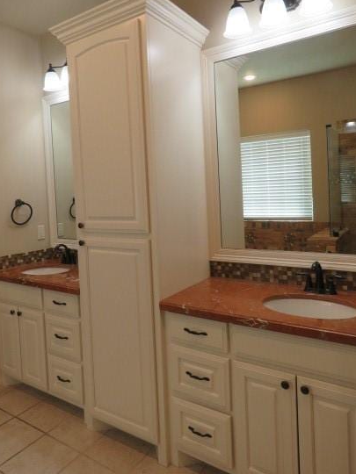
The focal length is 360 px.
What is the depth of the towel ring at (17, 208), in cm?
284.4
